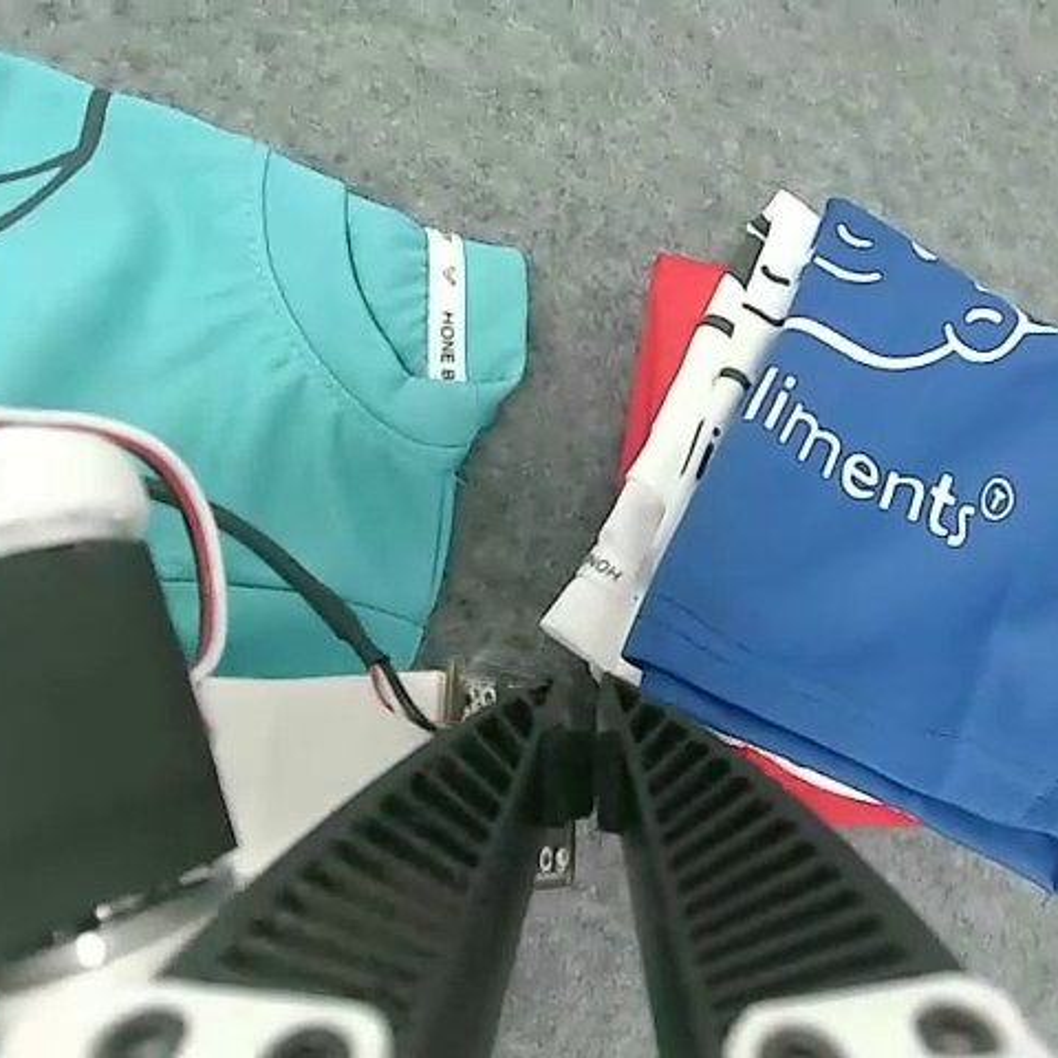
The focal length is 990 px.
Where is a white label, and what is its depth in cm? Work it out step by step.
Pixel: (444, 247)
Opposite edges: (445, 234), (447, 379)
Size in pixels = √((447 − 445)² + (379 − 234)²) = 145 px
Real size ≈ 4.2 cm
Distance = focal length × real size / size in pixels = 990 × 4.2 / 145 = 28.7 cm
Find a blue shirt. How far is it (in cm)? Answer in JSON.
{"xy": [946, 505], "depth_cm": 29.2}
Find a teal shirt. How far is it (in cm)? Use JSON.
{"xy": [144, 270], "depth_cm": 26.2}
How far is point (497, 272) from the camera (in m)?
0.296
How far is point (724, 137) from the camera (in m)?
0.369
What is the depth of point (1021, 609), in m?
0.288
